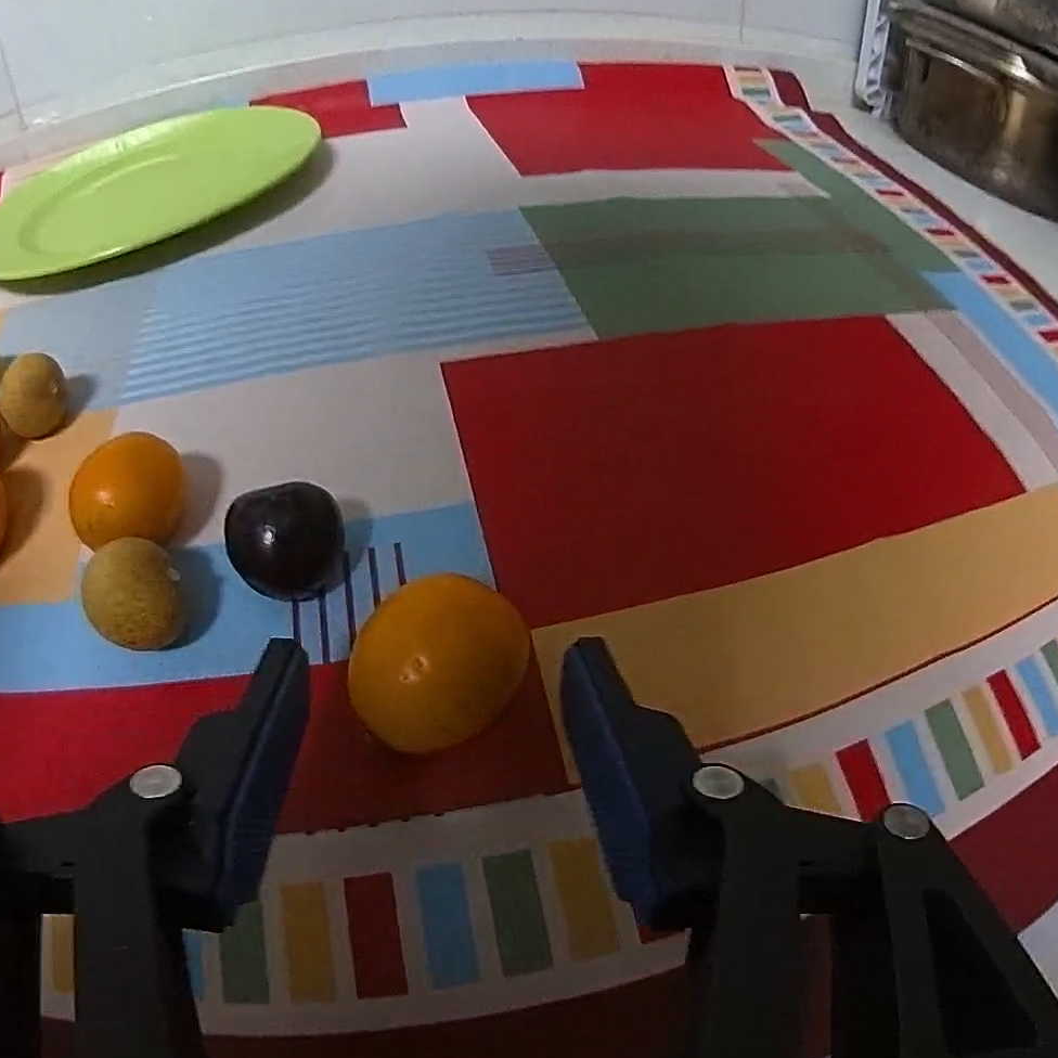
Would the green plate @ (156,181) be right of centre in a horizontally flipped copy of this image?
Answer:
Yes.
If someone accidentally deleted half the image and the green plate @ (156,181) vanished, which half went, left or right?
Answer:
Left.
